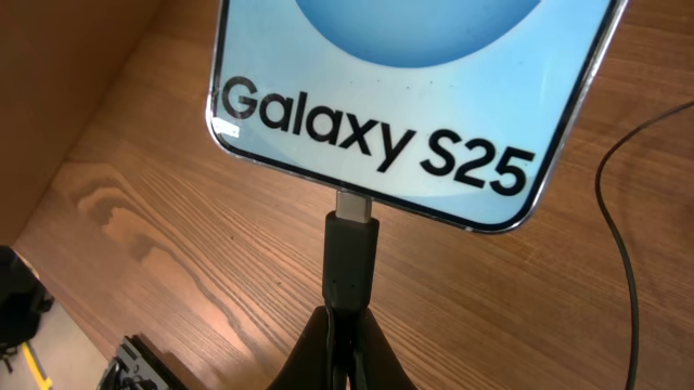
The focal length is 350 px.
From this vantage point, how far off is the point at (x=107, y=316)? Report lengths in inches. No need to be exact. 22
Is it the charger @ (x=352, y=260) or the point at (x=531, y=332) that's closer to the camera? charger @ (x=352, y=260)
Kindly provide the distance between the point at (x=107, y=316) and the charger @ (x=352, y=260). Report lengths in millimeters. 622
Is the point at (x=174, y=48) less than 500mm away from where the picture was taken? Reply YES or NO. NO.
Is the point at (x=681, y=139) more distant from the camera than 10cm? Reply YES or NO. YES.
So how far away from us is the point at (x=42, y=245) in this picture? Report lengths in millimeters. 657
